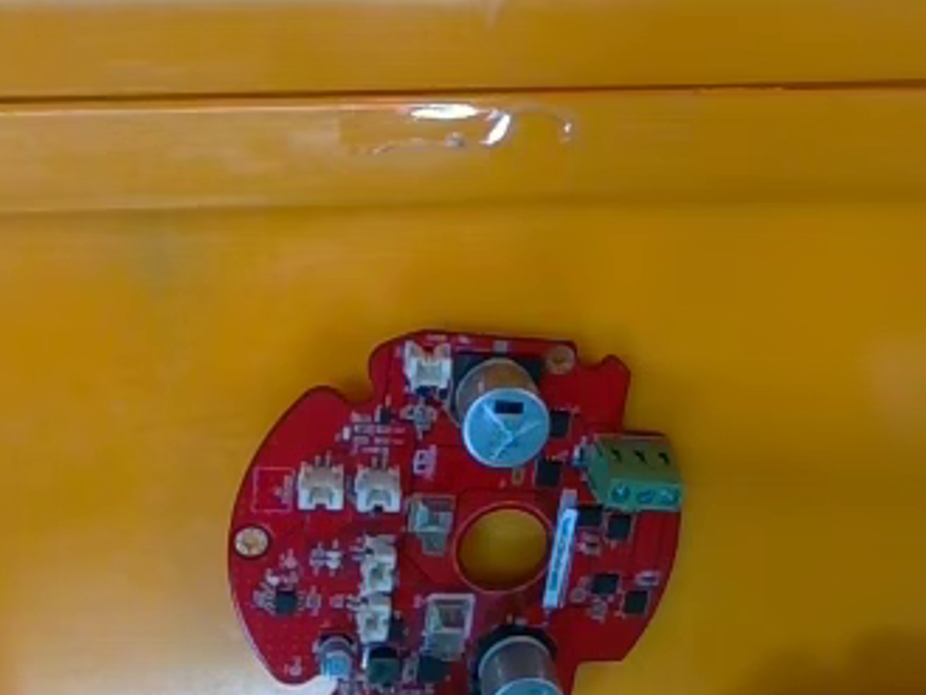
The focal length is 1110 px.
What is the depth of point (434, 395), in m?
0.213
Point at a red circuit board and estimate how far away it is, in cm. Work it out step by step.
Location: (291, 581)
Edge pixels: (238, 603), (587, 483)
Apparent size = √((587 - 238)² + (603 - 483)²) = 369 px
Physical size ≈ 7.4 cm
Depth = focal length · physical size / apparent size = 1110 · 7.4 / 369 = 22.3 cm
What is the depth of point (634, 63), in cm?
14.7
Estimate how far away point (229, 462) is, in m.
0.227
